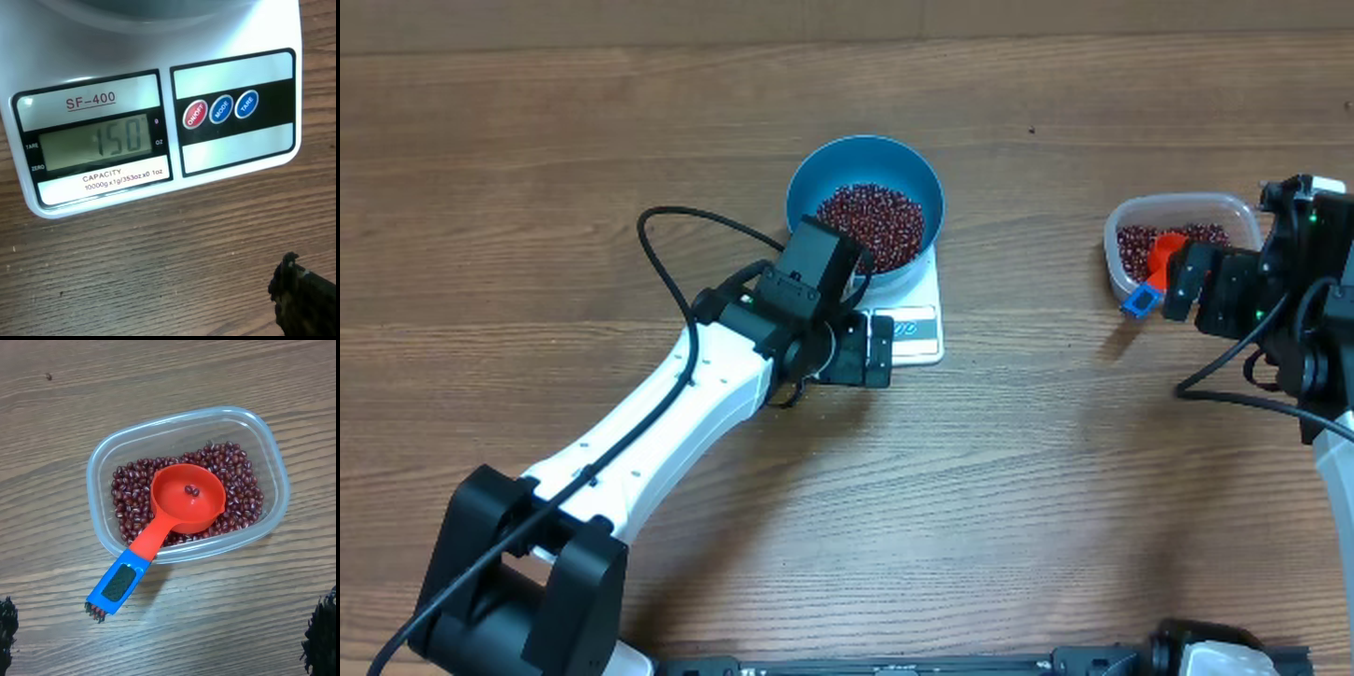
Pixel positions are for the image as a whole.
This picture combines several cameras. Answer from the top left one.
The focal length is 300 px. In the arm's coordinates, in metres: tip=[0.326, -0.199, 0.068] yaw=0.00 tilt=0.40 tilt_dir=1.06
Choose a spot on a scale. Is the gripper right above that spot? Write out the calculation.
Scale: at (142, 121)
Going straight down, the gripper lands at: (104, 214)
Gap right in the picture ≈ 0.017 m
Gap up in the picture ≈ 0.050 m
Picture right, in the arm's axes = (cos(yaw), sin(yaw)) = (cos(0.00), sin(0.00)) = (1.000, 0.000)
Picture up, in the arm's axes = (-sin(yaw), cos(yaw)) = (0.000, 1.000)
Move = gap right * picture right + gap up * picture up = 0.017 * (1.000, 0.000) + 0.050 * (0.000, 1.000) = (0.017, 0.050) m
Target = tip + move = (0.326, -0.199) + (0.017, 0.050) = (0.343, -0.149) m
Length of the move = sqrt(0.017^2 + 0.050^2) = 0.053 m
Lined up (within 0.02 m)? 0.053 >= 0.02, so no
